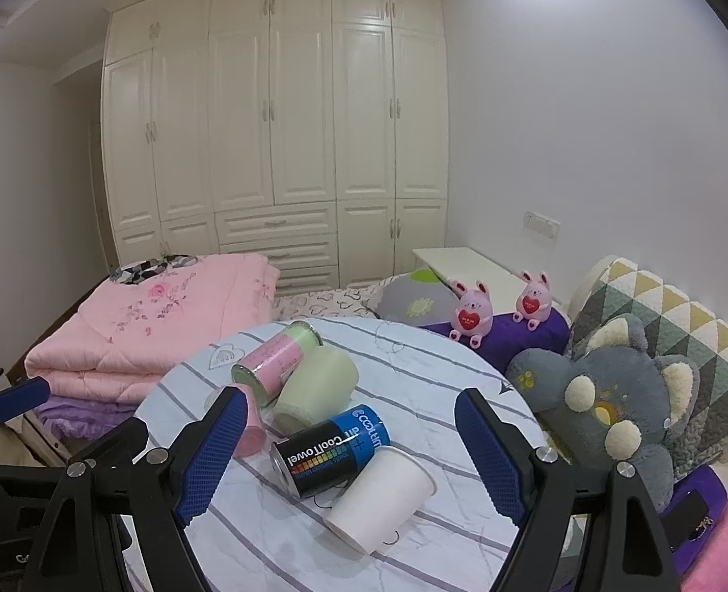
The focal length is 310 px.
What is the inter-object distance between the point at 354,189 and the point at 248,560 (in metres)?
1.970

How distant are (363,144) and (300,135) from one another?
0.398m

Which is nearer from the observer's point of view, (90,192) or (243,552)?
(243,552)

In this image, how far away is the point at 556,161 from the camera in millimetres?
1066

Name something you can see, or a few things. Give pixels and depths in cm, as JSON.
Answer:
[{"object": "round striped table", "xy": [406, 572], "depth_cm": 18.7}, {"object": "pale green cup", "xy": [316, 386], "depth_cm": 34.3}, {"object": "grey plush toy", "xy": [604, 404], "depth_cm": 54.3}, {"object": "white paper cup", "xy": [381, 500], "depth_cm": 21.3}]

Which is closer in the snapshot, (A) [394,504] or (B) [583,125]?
(A) [394,504]

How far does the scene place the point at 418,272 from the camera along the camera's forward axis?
153.3 centimetres

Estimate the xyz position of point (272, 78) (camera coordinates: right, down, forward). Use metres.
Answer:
(-0.536, -1.331, 1.517)

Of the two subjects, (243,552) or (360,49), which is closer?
(243,552)

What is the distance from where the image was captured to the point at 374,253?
2142 mm

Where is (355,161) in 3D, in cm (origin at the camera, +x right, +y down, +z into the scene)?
(-4.5, -85.0, 186.1)

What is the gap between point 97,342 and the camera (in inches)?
28.57

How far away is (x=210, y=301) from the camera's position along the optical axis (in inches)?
40.98

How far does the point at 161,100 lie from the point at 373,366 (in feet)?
6.760

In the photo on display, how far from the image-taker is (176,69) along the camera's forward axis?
131.6cm

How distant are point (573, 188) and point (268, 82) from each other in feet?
5.667

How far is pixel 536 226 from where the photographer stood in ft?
4.173

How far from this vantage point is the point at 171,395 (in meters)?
0.384
